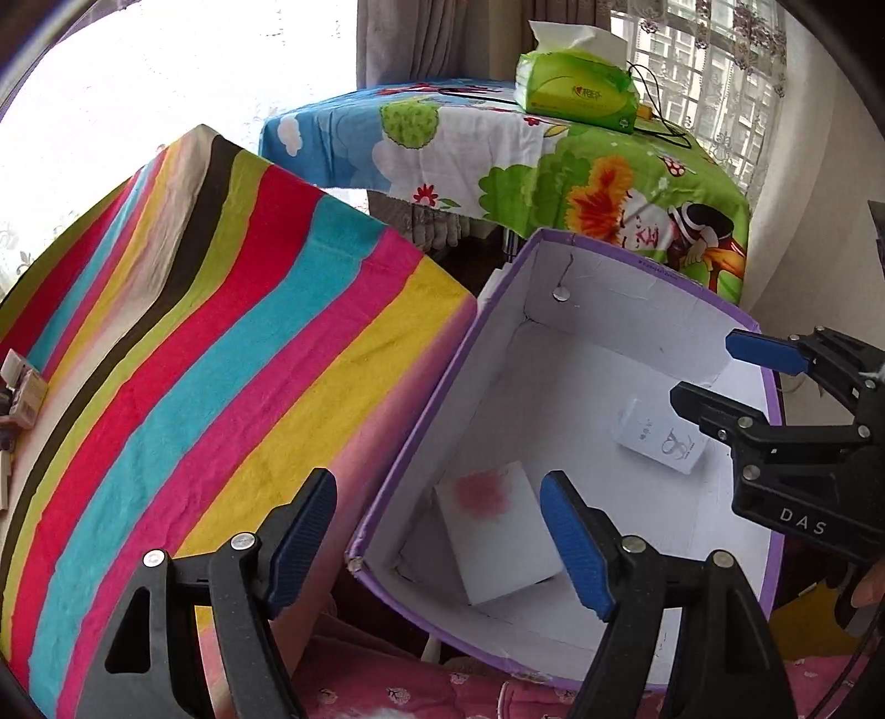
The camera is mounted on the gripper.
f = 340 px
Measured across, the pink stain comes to 37 mm.
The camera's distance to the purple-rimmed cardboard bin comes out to 316 mm.
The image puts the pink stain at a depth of 222 mm.
